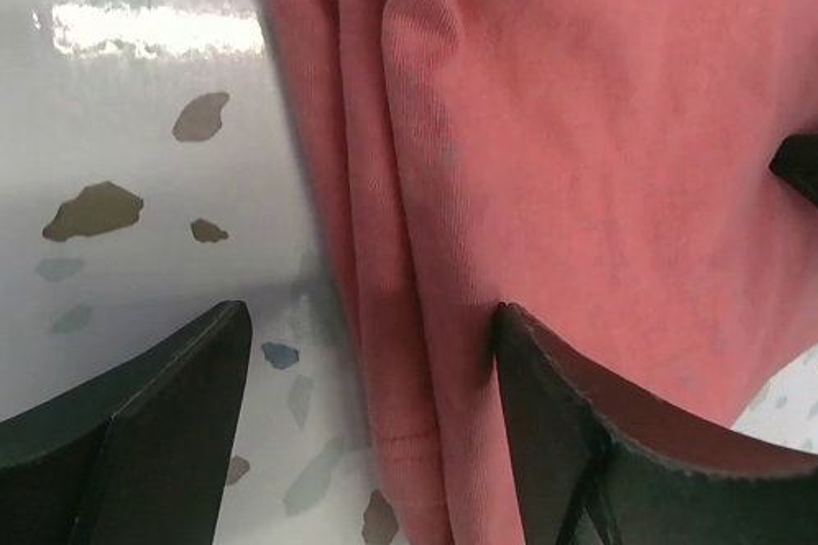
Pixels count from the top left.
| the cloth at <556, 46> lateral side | right |
